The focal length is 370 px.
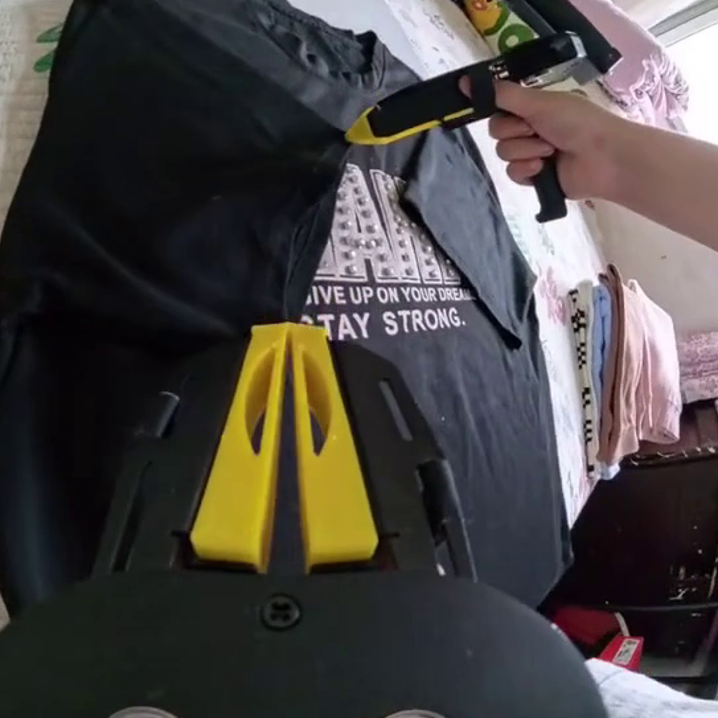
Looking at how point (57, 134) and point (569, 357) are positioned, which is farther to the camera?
point (569, 357)

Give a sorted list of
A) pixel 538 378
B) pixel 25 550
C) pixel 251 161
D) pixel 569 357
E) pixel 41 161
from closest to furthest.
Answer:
pixel 25 550, pixel 41 161, pixel 251 161, pixel 538 378, pixel 569 357

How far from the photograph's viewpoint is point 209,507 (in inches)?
2.62

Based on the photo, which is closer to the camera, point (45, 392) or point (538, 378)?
point (45, 392)

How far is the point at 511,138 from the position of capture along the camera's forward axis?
225 mm

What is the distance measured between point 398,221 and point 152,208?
0.224m

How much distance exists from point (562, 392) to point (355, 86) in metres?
0.588

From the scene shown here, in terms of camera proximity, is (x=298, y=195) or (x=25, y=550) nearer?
(x=25, y=550)

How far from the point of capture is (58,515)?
13.1 centimetres

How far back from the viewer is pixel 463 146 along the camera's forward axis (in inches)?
19.17

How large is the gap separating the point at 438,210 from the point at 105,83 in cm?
33.7

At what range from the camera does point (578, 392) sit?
2.334ft

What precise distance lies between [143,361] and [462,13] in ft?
5.690

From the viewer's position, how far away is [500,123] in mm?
219

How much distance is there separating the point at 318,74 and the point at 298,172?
0.150m

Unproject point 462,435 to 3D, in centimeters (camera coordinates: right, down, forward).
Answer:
(9.7, 7.1, 34.1)

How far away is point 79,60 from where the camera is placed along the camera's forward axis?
151 millimetres

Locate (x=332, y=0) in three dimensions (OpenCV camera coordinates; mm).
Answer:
(-12, -518, 384)

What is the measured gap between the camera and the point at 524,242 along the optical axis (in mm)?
626

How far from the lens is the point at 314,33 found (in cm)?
32.5

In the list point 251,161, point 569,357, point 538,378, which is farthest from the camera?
point 569,357

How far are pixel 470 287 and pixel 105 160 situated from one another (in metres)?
0.365

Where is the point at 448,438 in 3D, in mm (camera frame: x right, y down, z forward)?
(80, 70, 325)
